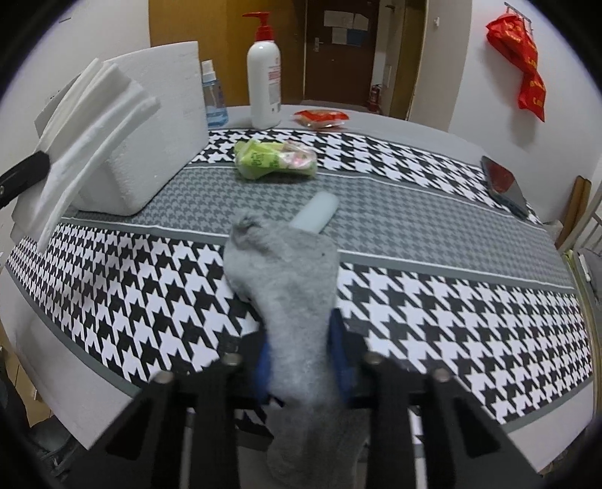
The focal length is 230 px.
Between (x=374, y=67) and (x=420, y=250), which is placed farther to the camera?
(x=374, y=67)

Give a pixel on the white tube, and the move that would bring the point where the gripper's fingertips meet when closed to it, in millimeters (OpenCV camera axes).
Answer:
(314, 214), offset (9, -68, 44)

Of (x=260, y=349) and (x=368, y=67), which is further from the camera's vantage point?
(x=368, y=67)

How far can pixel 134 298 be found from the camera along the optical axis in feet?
0.441

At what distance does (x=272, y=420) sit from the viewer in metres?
0.092

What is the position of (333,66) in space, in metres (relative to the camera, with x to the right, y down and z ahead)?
(0.494, -2.906, 2.621)

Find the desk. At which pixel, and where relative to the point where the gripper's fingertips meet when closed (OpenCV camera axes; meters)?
[433, 211], offset (0.130, -0.081, 0.071)

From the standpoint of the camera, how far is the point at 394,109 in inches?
84.17

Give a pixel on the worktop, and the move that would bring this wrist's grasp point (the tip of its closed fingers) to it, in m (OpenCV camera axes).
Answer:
[433, 233], offset (0.115, -0.056, 0.050)

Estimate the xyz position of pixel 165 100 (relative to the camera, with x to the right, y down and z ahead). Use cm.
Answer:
(-14.6, -16.7, 17.3)

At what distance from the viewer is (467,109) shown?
79.8cm

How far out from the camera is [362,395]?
0.212 feet

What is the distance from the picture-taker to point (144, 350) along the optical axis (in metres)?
0.112

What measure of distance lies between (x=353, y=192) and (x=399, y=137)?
0.204 m

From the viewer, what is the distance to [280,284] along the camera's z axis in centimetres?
12.6

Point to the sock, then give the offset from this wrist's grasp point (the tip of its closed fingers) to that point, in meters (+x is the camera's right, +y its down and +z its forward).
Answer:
(286, 286), offset (-0.009, -0.020, -0.004)

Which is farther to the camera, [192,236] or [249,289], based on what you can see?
[192,236]

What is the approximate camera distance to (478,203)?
217 mm

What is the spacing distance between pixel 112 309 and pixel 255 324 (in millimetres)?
115

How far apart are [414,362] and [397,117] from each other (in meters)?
2.877

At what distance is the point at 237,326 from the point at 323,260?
0.211 feet
